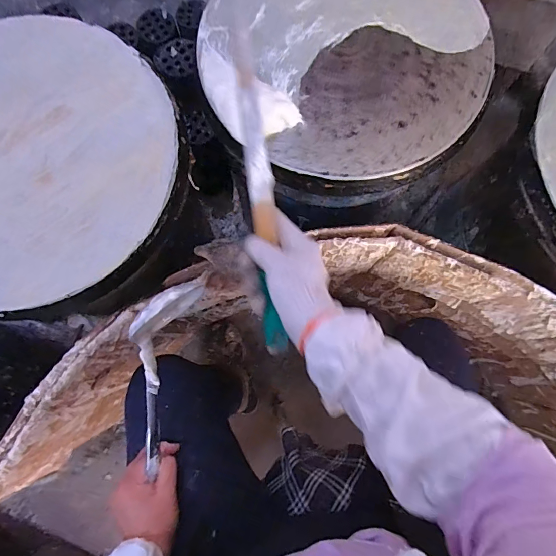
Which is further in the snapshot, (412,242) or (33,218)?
(412,242)

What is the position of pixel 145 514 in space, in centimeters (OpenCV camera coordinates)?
(-15.3, 27.3, 44.7)

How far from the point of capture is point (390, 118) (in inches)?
19.23

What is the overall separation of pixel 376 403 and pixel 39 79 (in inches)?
22.95

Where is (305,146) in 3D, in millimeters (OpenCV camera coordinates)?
(35, -166, 487)

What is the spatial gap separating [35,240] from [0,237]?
40 mm

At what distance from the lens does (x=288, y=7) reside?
20.87 inches

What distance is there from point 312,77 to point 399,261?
0.984 feet

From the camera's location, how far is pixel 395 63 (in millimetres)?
504

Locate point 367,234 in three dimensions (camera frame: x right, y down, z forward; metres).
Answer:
(0.130, -0.063, 0.564)

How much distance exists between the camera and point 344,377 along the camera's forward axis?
363 mm

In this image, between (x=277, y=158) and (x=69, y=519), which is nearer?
(x=277, y=158)

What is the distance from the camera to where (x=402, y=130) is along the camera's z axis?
48.7 centimetres

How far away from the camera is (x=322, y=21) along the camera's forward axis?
1.704ft

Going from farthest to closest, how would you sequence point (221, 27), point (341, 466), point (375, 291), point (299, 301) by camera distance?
1. point (375, 291)
2. point (341, 466)
3. point (221, 27)
4. point (299, 301)

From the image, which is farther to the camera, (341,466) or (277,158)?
(341,466)

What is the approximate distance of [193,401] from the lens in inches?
24.45

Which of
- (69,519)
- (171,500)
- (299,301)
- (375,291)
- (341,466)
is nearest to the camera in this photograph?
(299,301)

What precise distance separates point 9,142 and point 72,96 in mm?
100

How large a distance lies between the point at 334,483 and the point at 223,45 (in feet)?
2.085

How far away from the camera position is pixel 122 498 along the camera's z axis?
0.456m

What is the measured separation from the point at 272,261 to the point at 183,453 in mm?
294

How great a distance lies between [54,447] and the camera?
60.4 cm
